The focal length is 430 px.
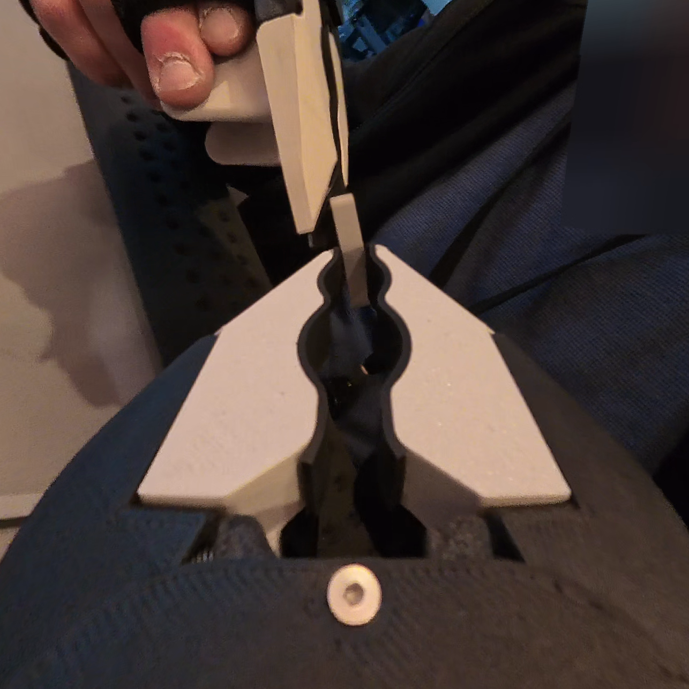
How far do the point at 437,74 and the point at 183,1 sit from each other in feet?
0.66

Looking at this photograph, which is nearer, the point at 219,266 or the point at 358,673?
the point at 358,673

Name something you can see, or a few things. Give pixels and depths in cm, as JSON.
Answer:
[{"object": "small holed plastic beam", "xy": [348, 226], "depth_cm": 13.7}]

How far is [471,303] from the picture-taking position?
26.5cm

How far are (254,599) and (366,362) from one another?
25.1 cm

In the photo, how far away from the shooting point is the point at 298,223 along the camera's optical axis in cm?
13.7

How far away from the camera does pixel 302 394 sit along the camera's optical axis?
0.269 ft

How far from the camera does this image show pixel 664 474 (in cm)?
22.5

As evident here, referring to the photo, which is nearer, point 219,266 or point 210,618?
point 210,618

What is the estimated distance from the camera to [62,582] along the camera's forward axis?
5.9 cm

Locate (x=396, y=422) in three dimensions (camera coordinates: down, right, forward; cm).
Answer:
(1.3, 0.9, 7.6)

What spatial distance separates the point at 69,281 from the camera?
0.24 meters

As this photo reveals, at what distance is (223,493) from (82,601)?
0.063ft

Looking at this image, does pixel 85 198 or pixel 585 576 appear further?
pixel 85 198

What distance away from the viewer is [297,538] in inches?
9.25

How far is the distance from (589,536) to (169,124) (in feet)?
1.31

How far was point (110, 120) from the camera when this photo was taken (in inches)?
12.07

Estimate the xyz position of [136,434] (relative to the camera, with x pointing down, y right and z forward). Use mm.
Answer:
(14, -35, 76)
